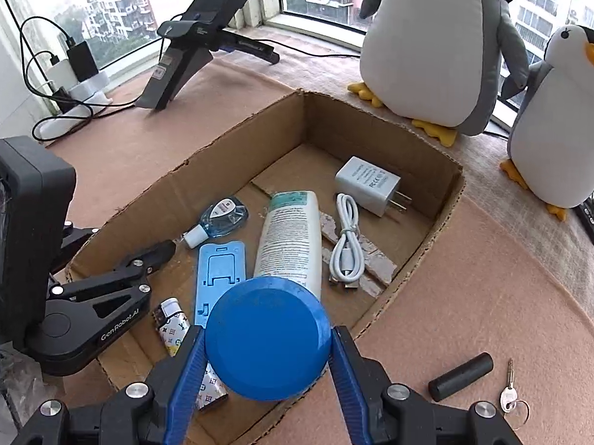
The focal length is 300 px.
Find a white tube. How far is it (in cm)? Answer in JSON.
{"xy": [293, 238], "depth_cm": 20.8}
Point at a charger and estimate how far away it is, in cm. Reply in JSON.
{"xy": [369, 186], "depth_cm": 22.6}
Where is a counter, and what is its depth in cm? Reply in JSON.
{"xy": [512, 287], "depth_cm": 20.0}
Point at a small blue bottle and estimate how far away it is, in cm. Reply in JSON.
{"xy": [224, 216], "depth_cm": 24.0}
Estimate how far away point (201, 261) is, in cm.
23.3
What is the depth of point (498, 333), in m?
0.185
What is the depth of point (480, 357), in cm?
16.8
